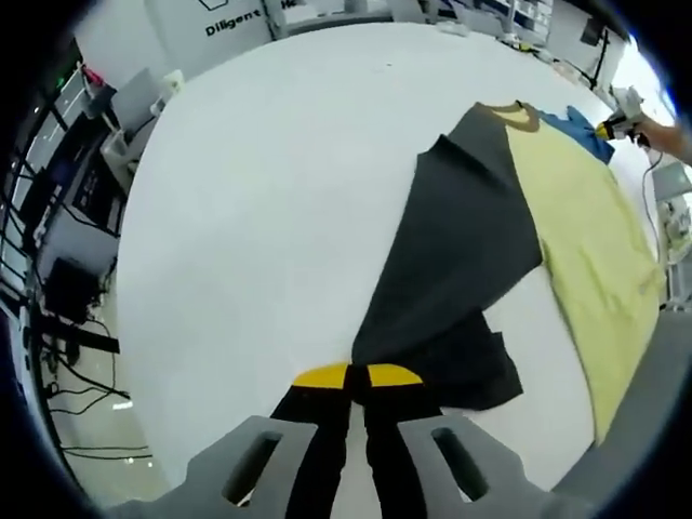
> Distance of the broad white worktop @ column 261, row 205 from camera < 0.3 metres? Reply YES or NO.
YES
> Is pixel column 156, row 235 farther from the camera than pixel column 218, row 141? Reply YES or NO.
NO
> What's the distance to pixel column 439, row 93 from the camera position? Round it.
approximately 0.24 metres
